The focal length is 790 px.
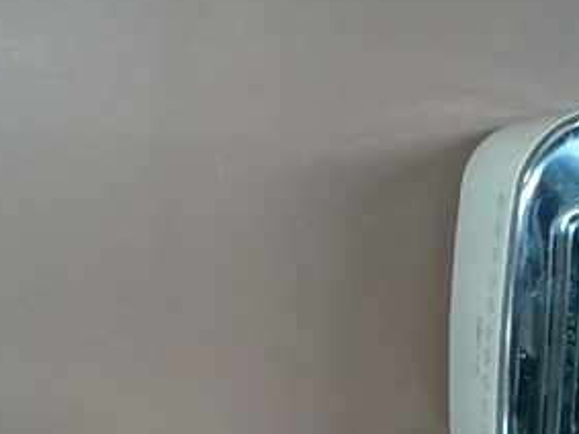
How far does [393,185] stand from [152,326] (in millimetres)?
193

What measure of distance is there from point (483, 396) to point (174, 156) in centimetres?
26.2

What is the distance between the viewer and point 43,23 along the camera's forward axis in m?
0.542

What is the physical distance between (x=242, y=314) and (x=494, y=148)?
204 millimetres

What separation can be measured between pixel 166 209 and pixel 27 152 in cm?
10.2

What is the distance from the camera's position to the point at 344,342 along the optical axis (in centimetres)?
54.5

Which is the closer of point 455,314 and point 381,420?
point 455,314

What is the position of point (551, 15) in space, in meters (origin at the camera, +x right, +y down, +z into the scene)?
(0.172, -0.131, 0.528)

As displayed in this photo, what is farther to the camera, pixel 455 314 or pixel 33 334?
pixel 33 334

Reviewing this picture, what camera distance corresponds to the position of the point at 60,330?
1.811 feet

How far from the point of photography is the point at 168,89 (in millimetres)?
540

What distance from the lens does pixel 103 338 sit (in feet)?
1.808

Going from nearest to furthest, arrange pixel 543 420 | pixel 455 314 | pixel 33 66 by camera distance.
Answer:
pixel 543 420 < pixel 455 314 < pixel 33 66

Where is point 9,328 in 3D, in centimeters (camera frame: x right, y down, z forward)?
(-19.7, 7.9, 55.3)

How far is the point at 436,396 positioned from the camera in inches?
21.43

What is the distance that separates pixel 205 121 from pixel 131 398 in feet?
0.654

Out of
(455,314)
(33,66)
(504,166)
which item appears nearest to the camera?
(504,166)

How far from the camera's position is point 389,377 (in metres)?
0.545

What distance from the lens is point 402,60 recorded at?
533 millimetres

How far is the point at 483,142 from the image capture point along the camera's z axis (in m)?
0.515

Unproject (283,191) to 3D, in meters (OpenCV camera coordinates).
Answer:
(-0.004, -0.016, 0.541)

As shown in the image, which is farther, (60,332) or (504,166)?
(60,332)

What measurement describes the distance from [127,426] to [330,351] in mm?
154
